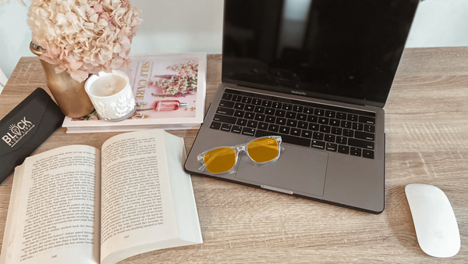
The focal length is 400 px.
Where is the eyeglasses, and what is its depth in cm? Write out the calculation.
Pixel: (232, 154)
Edge pixels: (199, 161), (279, 145)
Size in the image = √((279 − 199)² + (161 − 145)²) = 82 px
Actual size ≈ 13.0 cm
Distance = focal length × actual size / size in the image = 400 × 13.0 / 82 = 63.4 cm
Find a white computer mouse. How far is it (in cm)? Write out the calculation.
Pixel: (434, 220)
Edge pixels: (418, 184), (448, 256)
Size in the image = √((448 − 418)² + (256 − 184)²) = 78 px
Actual size ≈ 10.8 cm
Distance = focal length × actual size / size in the image = 400 × 10.8 / 78 = 55.4 cm
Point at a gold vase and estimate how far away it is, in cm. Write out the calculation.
Pixel: (65, 89)
Edge pixels: (30, 44), (85, 115)
Size in the image = √((85 − 30)² + (115 − 44)²) = 90 px
Actual size ≈ 14.8 cm
Distance = focal length × actual size / size in the image = 400 × 14.8 / 90 = 65.8 cm
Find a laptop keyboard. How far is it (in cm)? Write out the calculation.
Pixel: (297, 123)
Edge pixels: (218, 108), (374, 137)
Size in the image = √((374 − 218)² + (137 − 108)²) = 159 px
Actual size ≈ 27.0 cm
Distance = focal length × actual size / size in the image = 400 × 27.0 / 159 = 67.9 cm
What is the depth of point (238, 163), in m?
0.637
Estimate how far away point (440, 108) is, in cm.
72.4
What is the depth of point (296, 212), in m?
0.600
